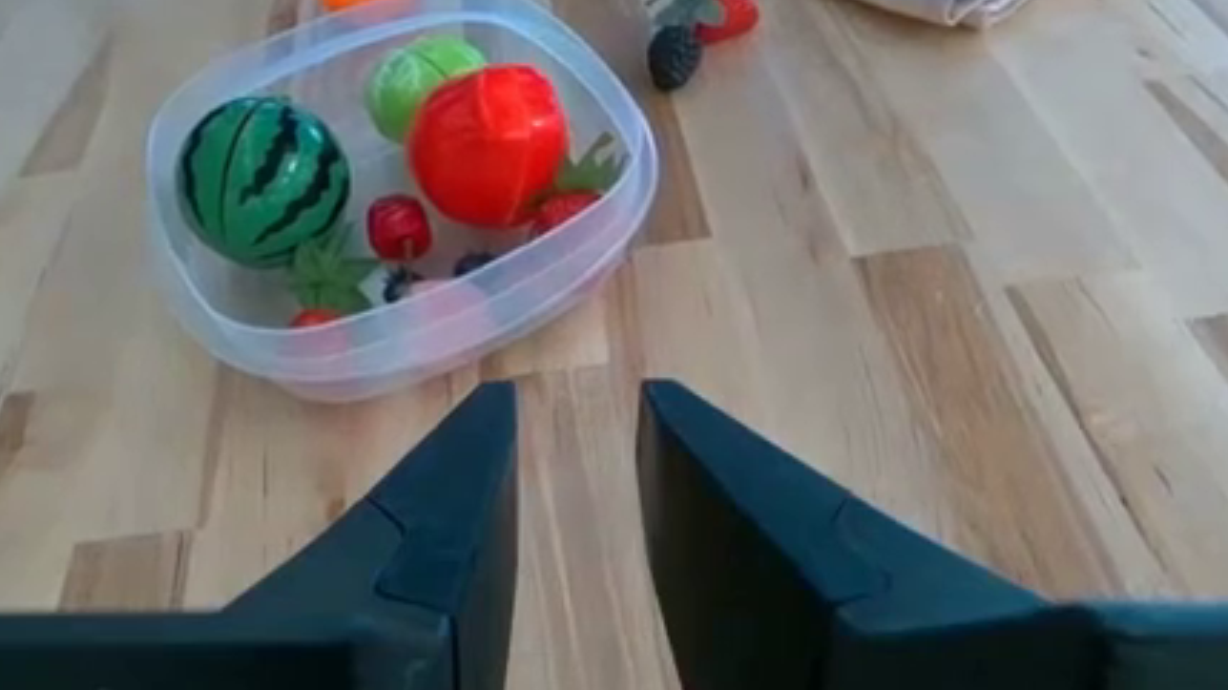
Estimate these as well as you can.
Query: If someone viewed this photo upside down, would the striped dark-green melon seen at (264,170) look higher than the dark berry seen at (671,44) to them?
Result: yes
Query: Passing an item from the spot of the striped dark-green melon to the spot of the dark berry, which image direction does it move: right or left?
Result: right
Query: Where should a highlight box go to cover the striped dark-green melon, left or right?
Result: left
